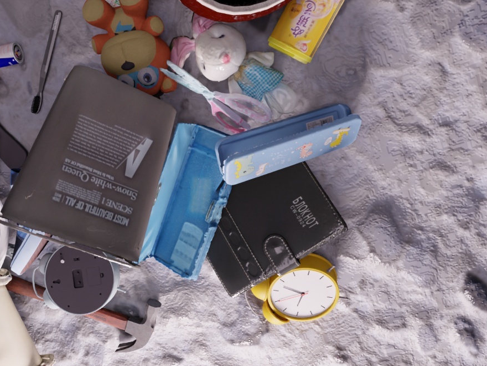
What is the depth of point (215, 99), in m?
0.703
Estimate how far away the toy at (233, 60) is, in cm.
71.2
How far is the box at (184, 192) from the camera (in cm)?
75.4
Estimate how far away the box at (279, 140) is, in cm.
71.2
